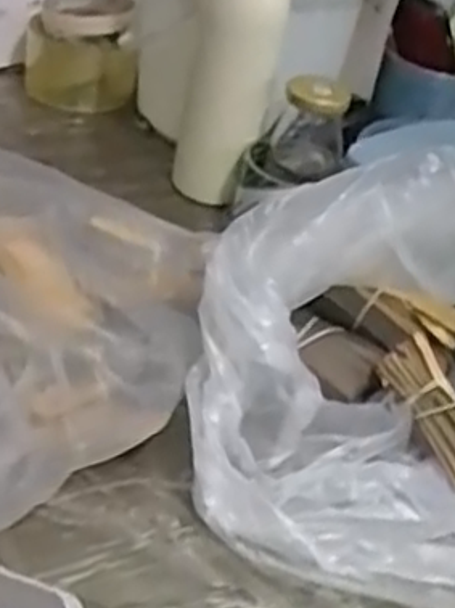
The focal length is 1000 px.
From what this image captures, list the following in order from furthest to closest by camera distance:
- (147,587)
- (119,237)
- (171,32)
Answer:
1. (171,32)
2. (119,237)
3. (147,587)

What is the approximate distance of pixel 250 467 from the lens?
0.54m

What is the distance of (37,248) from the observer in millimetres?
568

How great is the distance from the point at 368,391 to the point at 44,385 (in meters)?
0.21

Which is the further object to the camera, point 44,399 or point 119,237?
point 119,237

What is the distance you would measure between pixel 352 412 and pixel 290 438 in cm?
5.9

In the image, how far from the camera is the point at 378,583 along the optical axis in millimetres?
513

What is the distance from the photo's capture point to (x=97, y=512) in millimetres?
532

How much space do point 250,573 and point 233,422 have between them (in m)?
0.08

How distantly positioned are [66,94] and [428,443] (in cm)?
47.6

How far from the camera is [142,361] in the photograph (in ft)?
1.82

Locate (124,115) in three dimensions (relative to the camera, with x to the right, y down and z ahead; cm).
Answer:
(-9.4, -17.2, 89.9)

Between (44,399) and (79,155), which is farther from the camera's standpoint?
(79,155)

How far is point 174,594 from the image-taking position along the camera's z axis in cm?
50.0

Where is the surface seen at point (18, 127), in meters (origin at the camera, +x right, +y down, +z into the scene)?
(-0.180, -0.151, 0.849)

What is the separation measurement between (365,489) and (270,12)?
1.143 ft

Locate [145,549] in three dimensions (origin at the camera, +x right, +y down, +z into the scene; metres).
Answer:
(-0.041, 0.121, 0.520)

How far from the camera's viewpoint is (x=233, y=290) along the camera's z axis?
562 mm

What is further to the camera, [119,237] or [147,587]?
[119,237]

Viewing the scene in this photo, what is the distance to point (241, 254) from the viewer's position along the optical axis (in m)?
0.58

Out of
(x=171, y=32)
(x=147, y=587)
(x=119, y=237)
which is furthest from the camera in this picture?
(x=171, y=32)

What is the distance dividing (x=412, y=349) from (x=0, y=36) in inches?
20.97

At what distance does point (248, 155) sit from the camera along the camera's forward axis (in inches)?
30.02
